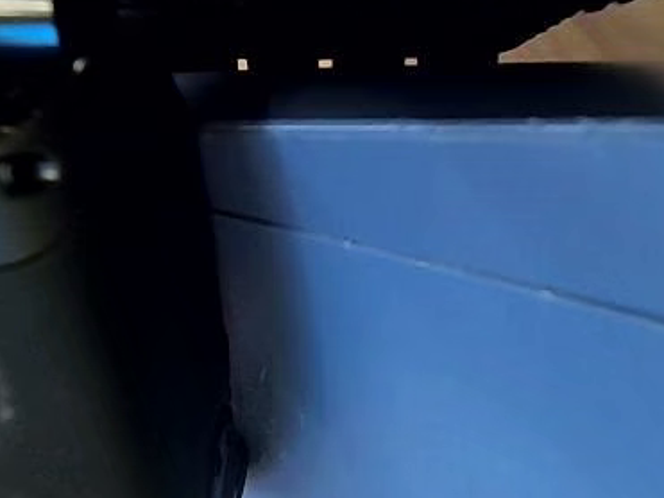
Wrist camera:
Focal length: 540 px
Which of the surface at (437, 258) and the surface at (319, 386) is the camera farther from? surface at (319, 386)
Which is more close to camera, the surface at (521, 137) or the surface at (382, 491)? surface at (521, 137)
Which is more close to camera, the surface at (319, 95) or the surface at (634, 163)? surface at (634, 163)
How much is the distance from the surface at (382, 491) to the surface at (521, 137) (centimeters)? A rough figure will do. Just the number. 5
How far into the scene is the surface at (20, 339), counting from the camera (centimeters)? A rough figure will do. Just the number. 5
